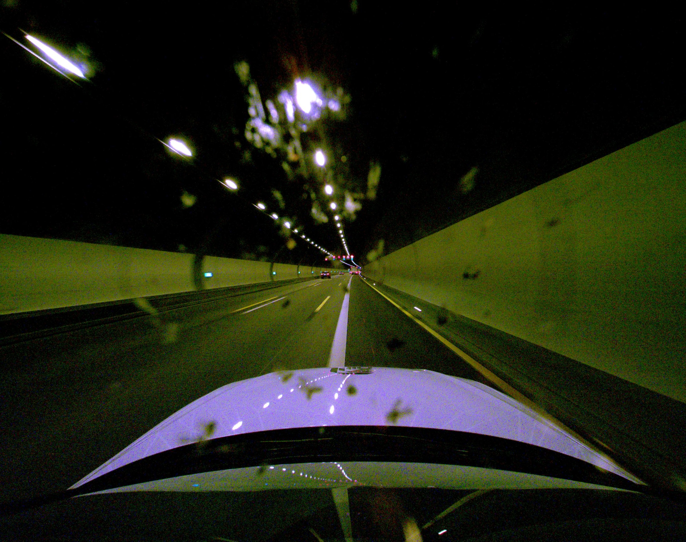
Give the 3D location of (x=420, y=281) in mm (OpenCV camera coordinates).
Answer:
(3860, 648, 13561)

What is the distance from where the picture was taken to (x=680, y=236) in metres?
2.93

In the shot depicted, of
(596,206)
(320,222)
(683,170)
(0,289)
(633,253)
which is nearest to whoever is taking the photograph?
(683,170)

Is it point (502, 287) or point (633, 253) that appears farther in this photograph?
point (502, 287)

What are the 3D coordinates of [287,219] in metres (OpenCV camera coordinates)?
(-7.19, -5.85, 30.67)

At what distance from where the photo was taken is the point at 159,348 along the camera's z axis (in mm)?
5391

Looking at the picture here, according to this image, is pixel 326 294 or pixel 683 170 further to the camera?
pixel 326 294

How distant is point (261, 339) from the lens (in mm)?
6013

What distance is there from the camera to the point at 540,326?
4849mm

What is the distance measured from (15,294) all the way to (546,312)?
17.3m

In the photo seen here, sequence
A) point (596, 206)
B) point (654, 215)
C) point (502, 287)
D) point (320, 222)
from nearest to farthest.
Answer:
point (654, 215) → point (596, 206) → point (502, 287) → point (320, 222)

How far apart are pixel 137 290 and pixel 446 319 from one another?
57.5 ft

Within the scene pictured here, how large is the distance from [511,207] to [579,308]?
255cm

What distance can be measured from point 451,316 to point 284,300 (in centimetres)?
924

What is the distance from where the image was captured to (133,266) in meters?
15.4

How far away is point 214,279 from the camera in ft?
80.1

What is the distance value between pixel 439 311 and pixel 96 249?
16.5 m

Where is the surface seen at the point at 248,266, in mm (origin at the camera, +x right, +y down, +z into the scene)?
(-12542, -430, 32576)

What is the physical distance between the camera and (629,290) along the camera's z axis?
11.3 feet

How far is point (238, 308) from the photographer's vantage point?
11234 mm

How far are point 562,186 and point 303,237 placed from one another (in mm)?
41445

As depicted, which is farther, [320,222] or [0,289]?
[320,222]

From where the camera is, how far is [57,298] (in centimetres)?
1127
